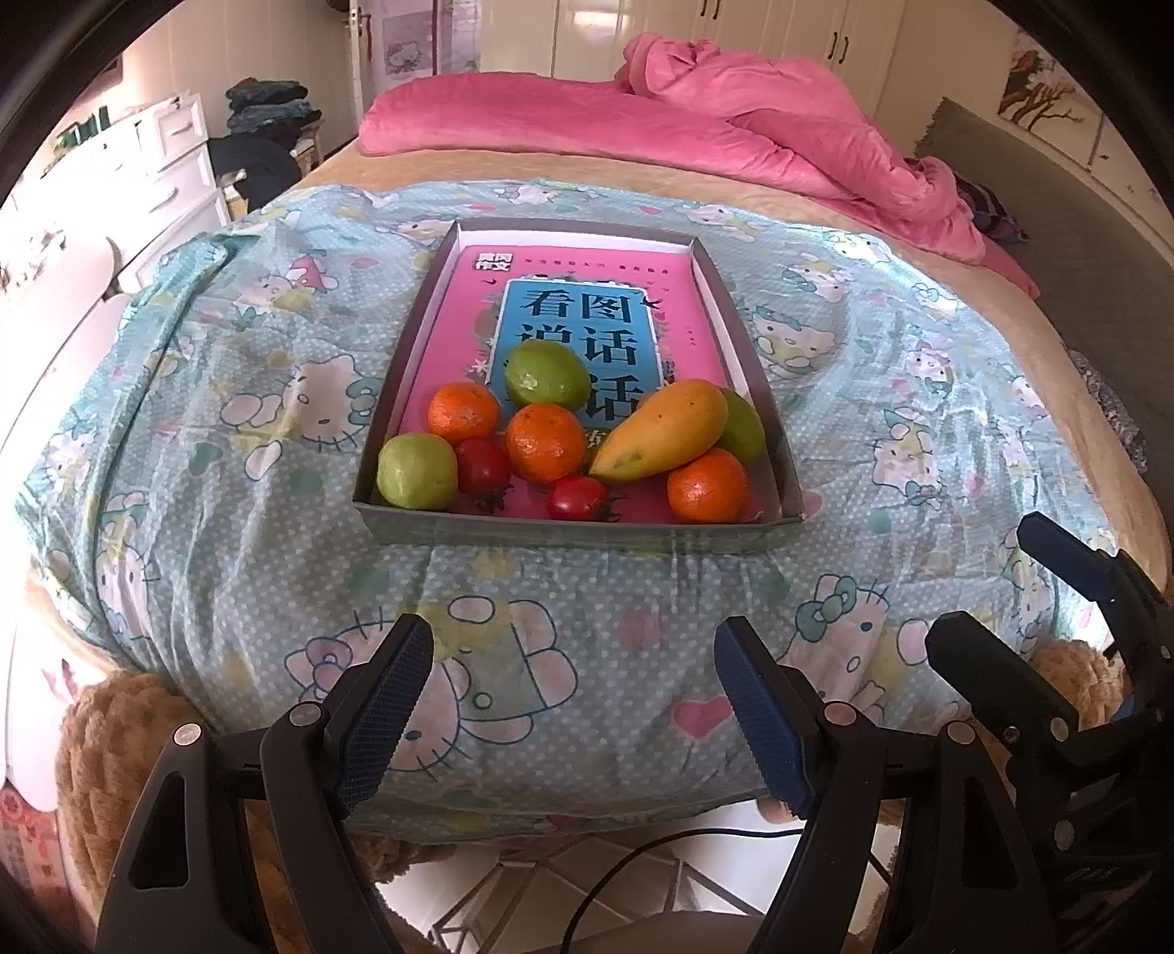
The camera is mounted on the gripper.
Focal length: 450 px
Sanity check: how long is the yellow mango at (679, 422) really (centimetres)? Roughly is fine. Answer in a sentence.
Based on the photo, the length of the yellow mango at (679, 422) is estimated at 8 cm.
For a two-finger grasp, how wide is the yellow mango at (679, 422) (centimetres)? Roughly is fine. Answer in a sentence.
Measured across, the yellow mango at (679, 422) comes to 4 cm.
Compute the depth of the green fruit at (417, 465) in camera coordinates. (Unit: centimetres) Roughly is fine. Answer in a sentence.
Relative to the camera, the green fruit at (417, 465) sits at a depth of 19 cm.
